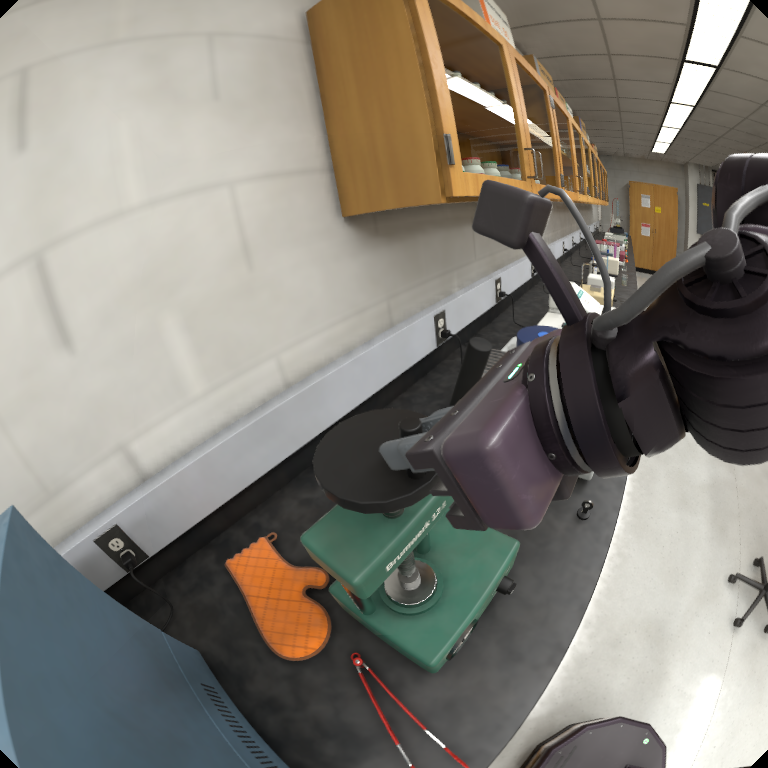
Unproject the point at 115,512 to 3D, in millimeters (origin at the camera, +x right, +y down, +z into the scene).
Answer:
(-537, 257, 443)

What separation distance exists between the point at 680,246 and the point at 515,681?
349.82 inches

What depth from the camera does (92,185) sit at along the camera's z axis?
0.308m

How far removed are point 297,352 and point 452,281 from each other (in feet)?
2.429

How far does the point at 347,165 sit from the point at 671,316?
2.572ft

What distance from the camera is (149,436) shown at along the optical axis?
0.519 metres

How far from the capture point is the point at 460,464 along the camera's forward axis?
0.367 ft

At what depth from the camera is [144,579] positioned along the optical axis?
0.508m

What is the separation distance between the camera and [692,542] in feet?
3.251

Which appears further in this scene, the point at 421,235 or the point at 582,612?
the point at 421,235

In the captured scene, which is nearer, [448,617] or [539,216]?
[539,216]

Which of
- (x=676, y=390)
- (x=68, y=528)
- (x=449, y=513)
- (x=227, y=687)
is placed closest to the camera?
(x=676, y=390)

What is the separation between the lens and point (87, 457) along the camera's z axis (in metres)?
0.416

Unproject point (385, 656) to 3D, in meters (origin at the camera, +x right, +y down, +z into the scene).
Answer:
(0.003, 0.461, 0.403)

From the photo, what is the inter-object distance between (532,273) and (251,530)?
6.682 feet

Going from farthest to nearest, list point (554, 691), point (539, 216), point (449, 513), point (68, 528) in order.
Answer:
1. point (554, 691)
2. point (68, 528)
3. point (449, 513)
4. point (539, 216)

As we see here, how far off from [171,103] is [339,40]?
417 millimetres

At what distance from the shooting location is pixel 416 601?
1.270 feet

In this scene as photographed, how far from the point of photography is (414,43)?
1.210 ft

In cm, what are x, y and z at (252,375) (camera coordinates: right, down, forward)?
(-29.7, -1.9, 68.1)

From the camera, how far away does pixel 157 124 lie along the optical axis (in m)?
0.348

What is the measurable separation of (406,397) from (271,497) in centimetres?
54.3

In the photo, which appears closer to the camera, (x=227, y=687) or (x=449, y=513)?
(x=449, y=513)
